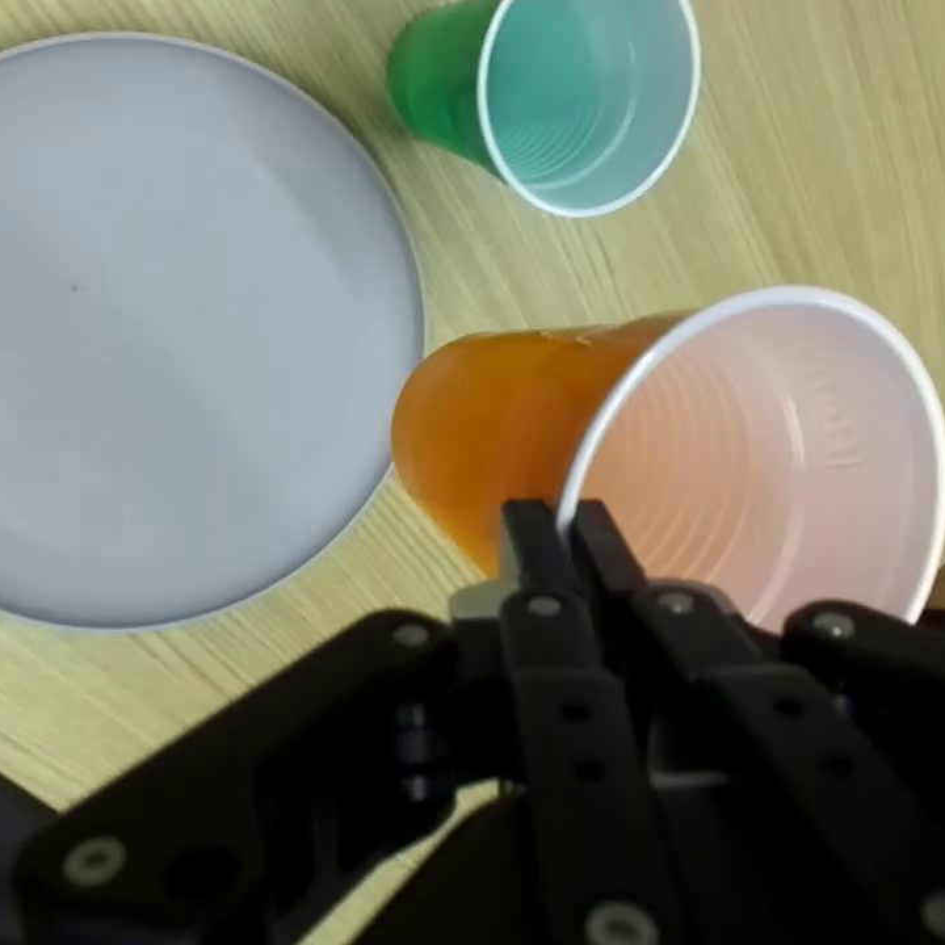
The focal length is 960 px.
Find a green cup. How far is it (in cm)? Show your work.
Pixel: (546, 87)
Edges: (395, 108), (693, 108)
Size in pixels = 693 - 395 = 298 px
Actual size ~ 12.4 cm
Depth = focal length * actual size / size in pixels = 960 * 12.4 / 298 = 39.9 cm
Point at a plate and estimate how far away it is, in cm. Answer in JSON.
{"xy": [108, 306], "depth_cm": 41.3}
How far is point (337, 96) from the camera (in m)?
0.417
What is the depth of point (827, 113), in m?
0.518
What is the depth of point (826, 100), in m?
0.514
